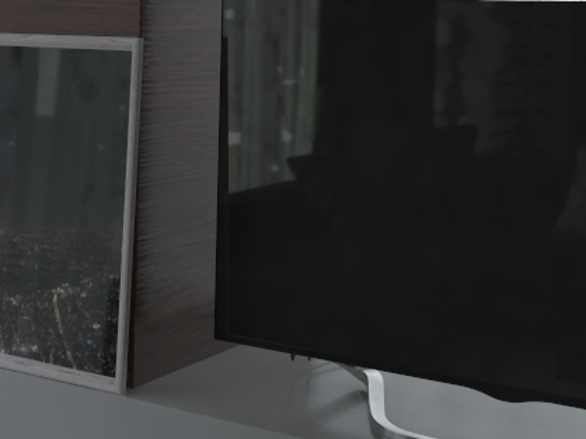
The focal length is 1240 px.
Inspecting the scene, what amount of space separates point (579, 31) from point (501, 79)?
0.53ft

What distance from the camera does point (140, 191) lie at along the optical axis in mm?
2460

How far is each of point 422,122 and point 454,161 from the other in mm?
93

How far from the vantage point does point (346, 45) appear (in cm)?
236

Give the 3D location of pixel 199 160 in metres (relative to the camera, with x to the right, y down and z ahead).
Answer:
(-0.20, -0.13, 2.64)

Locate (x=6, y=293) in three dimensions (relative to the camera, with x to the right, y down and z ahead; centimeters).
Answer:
(-60, 16, 260)

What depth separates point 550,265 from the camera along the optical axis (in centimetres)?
223

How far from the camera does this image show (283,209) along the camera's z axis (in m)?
2.47

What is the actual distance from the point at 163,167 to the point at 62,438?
584 mm

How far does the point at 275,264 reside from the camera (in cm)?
249

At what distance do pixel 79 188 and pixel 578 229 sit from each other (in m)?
0.97

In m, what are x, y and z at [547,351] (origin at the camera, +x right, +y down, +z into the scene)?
(0.44, 0.23, 2.25)

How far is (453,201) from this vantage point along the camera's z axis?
90.4 inches

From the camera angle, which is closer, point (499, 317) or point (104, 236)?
point (499, 317)

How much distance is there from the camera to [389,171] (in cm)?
235

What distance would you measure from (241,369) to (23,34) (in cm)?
85

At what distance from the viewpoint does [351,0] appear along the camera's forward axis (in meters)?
2.34

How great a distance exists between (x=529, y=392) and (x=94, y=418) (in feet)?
2.77

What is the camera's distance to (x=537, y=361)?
2.26 meters
